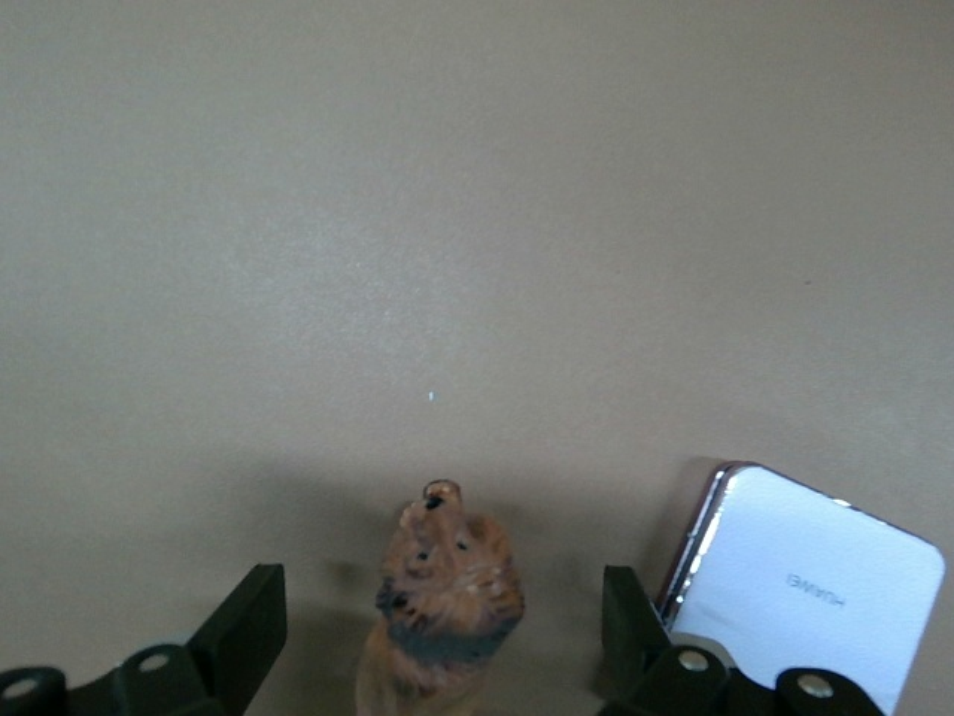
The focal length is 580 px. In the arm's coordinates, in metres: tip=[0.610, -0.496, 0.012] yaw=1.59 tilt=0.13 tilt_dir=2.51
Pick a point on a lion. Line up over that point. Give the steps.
Lion: at (441, 604)
Where the gripper would land: (445, 583)
Gap right in the picture ≈ -0.002 m
Gap up in the picture ≈ 0.012 m (as if seen from straight overhead; perspective puts the point's pixel below the landing spot)
Picture right, in the arm's axes = (cos(yaw), sin(yaw)) = (cos(1.59), sin(1.59)) = (-0.019, 1.000)
Picture up, in the arm's axes = (-sin(yaw), cos(yaw)) = (-1.000, -0.019)
Move = gap right × picture right + gap up × picture up = -0.002 × (-0.019, 1.000) + 0.012 × (-1.000, -0.019) = (-0.012, -0.002) m
Target = tip + move = (0.610, -0.496) + (-0.012, -0.002) = (0.598, -0.498) m
Distance to move = √((-0.012)² + (-0.002)²) = 0.012 m
Lined up before moving (within 0.02 m)? 0.012 < 0.02, so yes
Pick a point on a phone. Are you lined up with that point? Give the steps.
Phone: at (805, 589)
Where the gripper would land: (445, 583)
Gap right in the picture ≈ 0.114 m
Gap up in the picture ≈ -0.011 m
Picture right, in the arm's axes = (cos(yaw), sin(yaw)) = (cos(1.59), sin(1.59)) = (-0.019, 1.000)
Picture up, in the arm's axes = (-sin(yaw), cos(yaw)) = (-1.000, -0.019)
Move = gap right × picture right + gap up × picture up = 0.114 × (-0.019, 1.000) + (-0.011) × (-1.000, -0.019) = (0.009, 0.114) m
Target = tip + move = (0.610, -0.496) + (0.009, 0.114) = (0.619, -0.382) m
Distance to move = √(0.009² + 0.114²) = 0.114 m
Lined up (within 0.02 m)? 0.114 ≥ 0.02, so no
